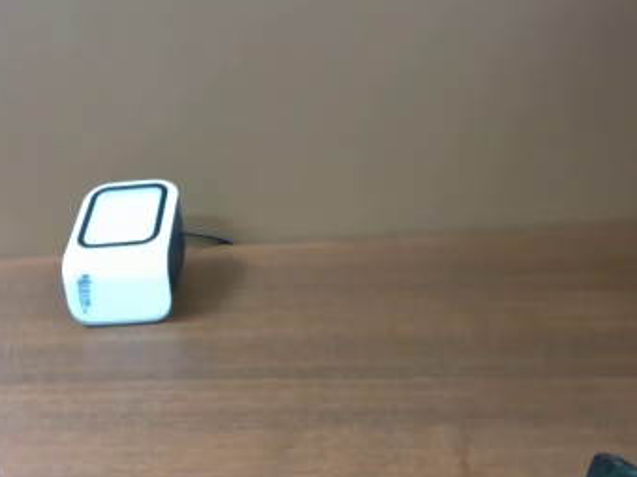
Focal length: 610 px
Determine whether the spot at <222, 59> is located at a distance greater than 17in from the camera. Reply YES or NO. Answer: YES
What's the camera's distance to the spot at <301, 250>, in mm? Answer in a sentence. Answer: The spot at <301, 250> appears at a camera distance of 621mm.
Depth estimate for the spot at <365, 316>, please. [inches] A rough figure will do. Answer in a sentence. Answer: The spot at <365, 316> appears at a camera distance of 20in.
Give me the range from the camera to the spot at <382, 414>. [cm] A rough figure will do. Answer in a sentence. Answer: The distance from the camera to the spot at <382, 414> is 39cm.
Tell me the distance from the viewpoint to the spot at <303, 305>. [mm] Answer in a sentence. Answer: The camera sees the spot at <303, 305> at a depth of 521mm.
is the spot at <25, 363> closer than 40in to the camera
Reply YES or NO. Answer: YES
